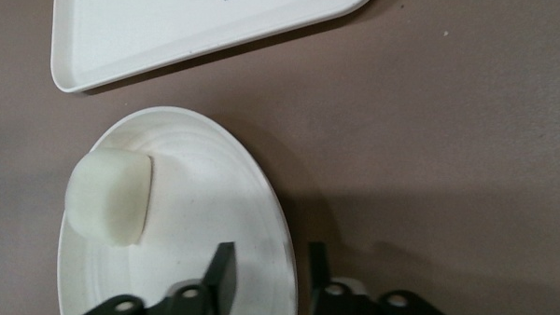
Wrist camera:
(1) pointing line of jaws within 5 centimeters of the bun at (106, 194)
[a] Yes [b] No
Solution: b
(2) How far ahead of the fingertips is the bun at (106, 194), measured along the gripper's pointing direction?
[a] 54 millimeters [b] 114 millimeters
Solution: a
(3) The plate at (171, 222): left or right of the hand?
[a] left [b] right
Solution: a
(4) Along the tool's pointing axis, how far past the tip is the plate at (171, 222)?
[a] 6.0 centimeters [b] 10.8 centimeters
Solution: a
